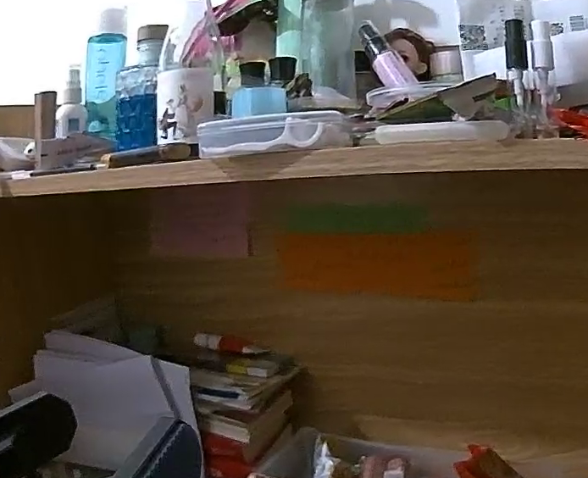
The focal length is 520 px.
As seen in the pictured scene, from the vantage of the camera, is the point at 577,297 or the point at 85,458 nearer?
the point at 577,297

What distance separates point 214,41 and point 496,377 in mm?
384

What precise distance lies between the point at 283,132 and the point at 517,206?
24.8 centimetres

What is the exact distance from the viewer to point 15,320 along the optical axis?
518 millimetres

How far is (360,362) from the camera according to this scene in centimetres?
52.0

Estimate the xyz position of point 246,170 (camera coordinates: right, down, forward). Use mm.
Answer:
(-28, -39, 297)

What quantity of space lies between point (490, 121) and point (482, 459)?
0.817 feet

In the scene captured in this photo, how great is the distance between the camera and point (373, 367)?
20.24 inches

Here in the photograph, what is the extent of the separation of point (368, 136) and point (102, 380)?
37.7cm

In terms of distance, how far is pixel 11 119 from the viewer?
50.2cm

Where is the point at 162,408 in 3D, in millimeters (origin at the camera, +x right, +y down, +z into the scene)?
(-135, 161, 485)

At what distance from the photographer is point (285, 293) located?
0.55m

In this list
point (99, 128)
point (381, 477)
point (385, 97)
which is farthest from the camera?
point (99, 128)

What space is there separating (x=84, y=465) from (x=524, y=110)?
0.50 m

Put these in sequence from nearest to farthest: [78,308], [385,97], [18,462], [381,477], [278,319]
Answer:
1. [18,462]
2. [385,97]
3. [381,477]
4. [278,319]
5. [78,308]

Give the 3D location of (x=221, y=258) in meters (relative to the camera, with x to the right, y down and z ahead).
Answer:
(-0.081, 0.021, 0.579)

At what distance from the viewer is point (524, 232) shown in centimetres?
42.5

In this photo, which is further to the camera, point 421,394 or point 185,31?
point 421,394

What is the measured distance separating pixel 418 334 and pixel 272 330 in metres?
0.16

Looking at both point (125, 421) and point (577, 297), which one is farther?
point (125, 421)

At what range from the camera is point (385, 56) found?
0.37 metres

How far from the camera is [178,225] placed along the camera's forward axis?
60.0 centimetres

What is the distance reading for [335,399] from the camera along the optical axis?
541mm
